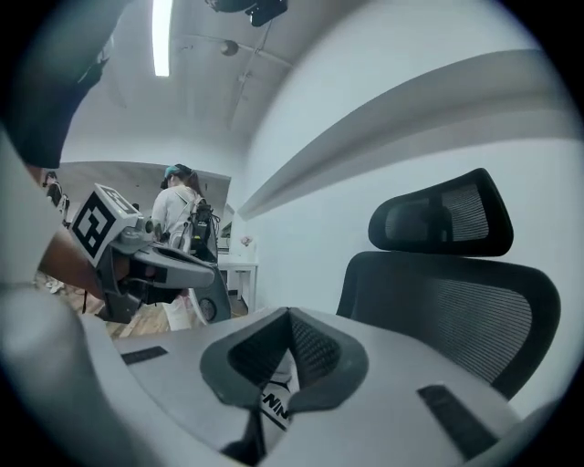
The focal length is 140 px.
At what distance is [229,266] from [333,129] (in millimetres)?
1423

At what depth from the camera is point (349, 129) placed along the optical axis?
0.429 metres

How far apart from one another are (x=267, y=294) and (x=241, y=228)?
4.235 ft

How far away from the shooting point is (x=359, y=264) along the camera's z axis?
1.383 feet

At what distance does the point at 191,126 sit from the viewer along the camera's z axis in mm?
1630

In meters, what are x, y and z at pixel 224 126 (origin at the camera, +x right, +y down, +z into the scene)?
(-1.150, -1.843, 1.847)

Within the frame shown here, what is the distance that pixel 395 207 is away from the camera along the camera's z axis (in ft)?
1.105

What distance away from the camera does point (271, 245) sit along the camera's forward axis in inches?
46.16

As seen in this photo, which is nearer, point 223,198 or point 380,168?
point 380,168

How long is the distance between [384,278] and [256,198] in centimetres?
131.4

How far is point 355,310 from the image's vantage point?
1.245 ft

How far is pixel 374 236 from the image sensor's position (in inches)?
14.92

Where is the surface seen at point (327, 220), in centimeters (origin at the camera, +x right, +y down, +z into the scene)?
(16.2, -6.8, 63.5)

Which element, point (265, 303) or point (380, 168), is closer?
point (380, 168)

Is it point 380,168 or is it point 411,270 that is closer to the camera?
point 411,270

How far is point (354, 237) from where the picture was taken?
0.498 metres

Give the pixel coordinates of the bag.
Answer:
(276,395)

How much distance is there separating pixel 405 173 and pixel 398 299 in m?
0.369
